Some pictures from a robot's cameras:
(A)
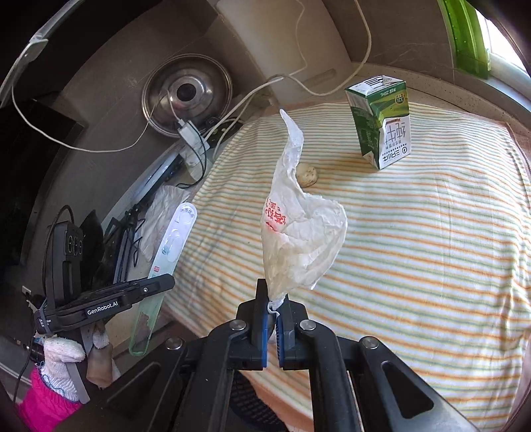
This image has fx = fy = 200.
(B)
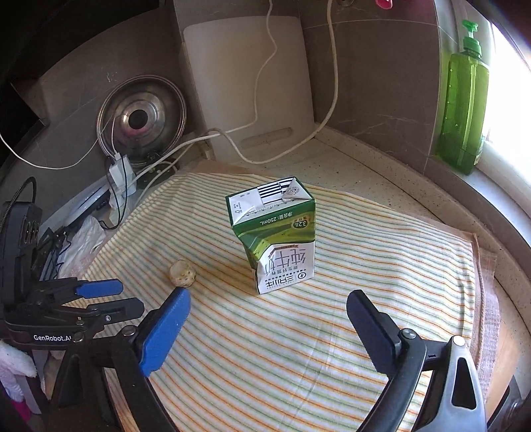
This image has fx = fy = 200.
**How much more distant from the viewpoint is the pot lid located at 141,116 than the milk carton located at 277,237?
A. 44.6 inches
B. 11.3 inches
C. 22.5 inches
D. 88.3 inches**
B.

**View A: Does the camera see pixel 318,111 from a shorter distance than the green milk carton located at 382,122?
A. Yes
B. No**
B.

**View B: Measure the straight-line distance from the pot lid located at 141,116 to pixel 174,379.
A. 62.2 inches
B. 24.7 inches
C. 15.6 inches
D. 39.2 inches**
B.

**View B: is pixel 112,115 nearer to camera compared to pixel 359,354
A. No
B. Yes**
A.

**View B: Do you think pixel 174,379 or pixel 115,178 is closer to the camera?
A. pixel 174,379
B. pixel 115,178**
A.

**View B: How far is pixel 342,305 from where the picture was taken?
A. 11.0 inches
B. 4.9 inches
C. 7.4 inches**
C.

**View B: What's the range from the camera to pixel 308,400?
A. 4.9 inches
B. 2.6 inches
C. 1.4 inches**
A.

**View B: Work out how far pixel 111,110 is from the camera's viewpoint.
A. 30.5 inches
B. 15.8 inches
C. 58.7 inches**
B.

